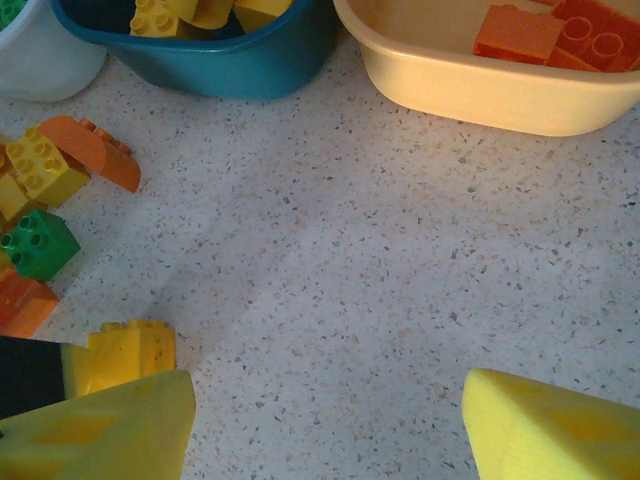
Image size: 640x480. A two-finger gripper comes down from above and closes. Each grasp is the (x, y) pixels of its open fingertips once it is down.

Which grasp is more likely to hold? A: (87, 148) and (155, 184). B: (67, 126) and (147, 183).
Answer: B

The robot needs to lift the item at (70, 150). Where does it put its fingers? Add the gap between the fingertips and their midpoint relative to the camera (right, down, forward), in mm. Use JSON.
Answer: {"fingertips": [[82, 179], [125, 124]], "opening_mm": 46, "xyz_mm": [-145, -61, 259]}

